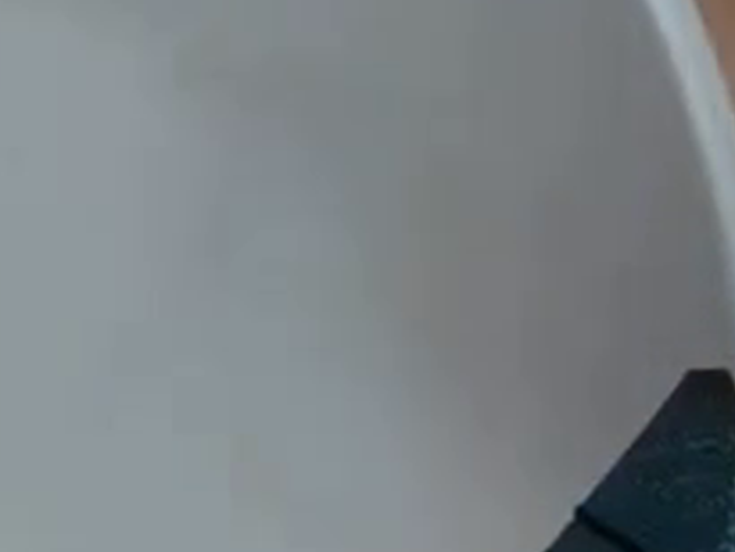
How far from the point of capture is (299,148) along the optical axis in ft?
0.469

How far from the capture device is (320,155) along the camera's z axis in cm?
14.1

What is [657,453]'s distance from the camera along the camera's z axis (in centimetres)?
8.3

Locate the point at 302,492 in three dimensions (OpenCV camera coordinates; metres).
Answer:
(-0.007, 0.027, 0.152)

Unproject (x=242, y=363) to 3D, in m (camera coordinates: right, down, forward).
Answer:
(-0.015, 0.011, 0.156)

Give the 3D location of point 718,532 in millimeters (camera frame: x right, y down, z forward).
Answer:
(21, 16, 69)

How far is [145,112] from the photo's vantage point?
159 millimetres

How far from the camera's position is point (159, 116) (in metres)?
0.158

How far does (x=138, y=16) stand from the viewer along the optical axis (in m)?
0.156

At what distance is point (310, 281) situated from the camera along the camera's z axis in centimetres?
14.7

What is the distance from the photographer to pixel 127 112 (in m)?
0.161

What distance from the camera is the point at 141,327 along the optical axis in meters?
0.166
